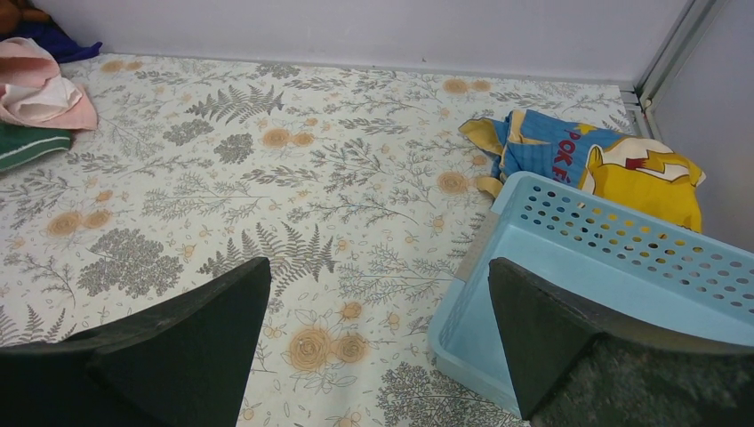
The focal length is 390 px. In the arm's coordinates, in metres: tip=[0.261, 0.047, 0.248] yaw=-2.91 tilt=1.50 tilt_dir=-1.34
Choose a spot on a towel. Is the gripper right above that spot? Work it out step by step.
Towel: pixel (621, 166)
Going straight down, the gripper lands at: (394, 394)
Gap right in the picture ≈ 0.275 m
Gap up in the picture ≈ 0.239 m
Picture right, in the arm's axes = (cos(yaw), sin(yaw)) = (cos(-2.91), sin(-2.91)) = (-0.973, -0.230)
Picture up, in the arm's axes = (-sin(yaw), cos(yaw)) = (0.230, -0.973)
Move = gap right × picture right + gap up × picture up = 0.275 × (-0.973, -0.230) + 0.239 × (0.230, -0.973) = (-0.213, -0.296) m
Goal = tip + move = (0.261, 0.047) + (-0.213, -0.296) = (0.048, -0.249) m
Distance to move = √((-0.213)² + (-0.296)²) = 0.365 m
Lined up (within 0.02 m)? 0.365 ≥ 0.02, so no
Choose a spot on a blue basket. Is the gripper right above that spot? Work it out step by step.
Blue basket: pixel (669, 276)
Going straight down, the gripper lands at: (394, 394)
Gap right in the picture ≈ 0.276 m
Gap up in the picture ≈ 0.100 m
Picture right, in the arm's axes = (cos(yaw), sin(yaw)) = (cos(-2.91), sin(-2.91)) = (-0.973, -0.230)
Picture up, in the arm's axes = (-sin(yaw), cos(yaw)) = (0.230, -0.973)
Move = gap right × picture right + gap up × picture up = 0.276 × (-0.973, -0.230) + 0.100 × (0.230, -0.973) = (-0.246, -0.161) m
Goal = tip + move = (0.261, 0.047) + (-0.246, -0.161) = (0.015, -0.114) m
Distance to move = √((-0.246)² + (-0.161)²) = 0.294 m
Lined up (within 0.02 m)? 0.294 ≥ 0.02, so no
